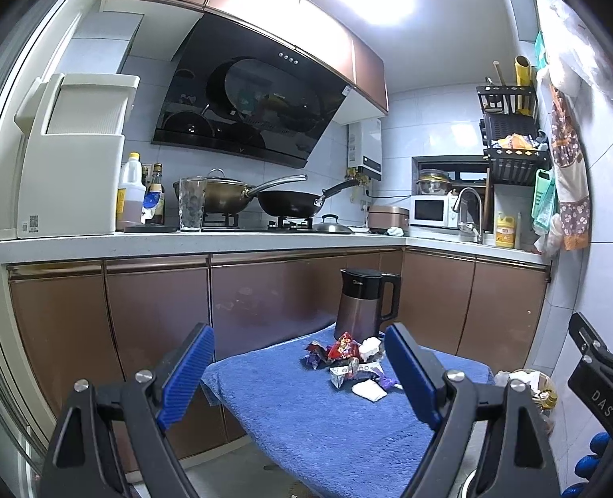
The z-distance from the camera to the point at [148, 174] is 29.5 inches.
The range from the camera to the point at [321, 152] is 63.8 inches.
Checking the point at [115, 311] against the point at [244, 130], the one with less depth is the point at [115, 311].
Going straight from the point at [244, 130] to the point at [321, 152] covers 28.1 inches.
The image puts the point at [404, 317] at a depth of 54.4 inches.
The camera is separated from the point at [97, 180] by 13.7 inches.
The estimated distance from the point at [97, 180] to the point at [227, 104] is 28.4 inches.
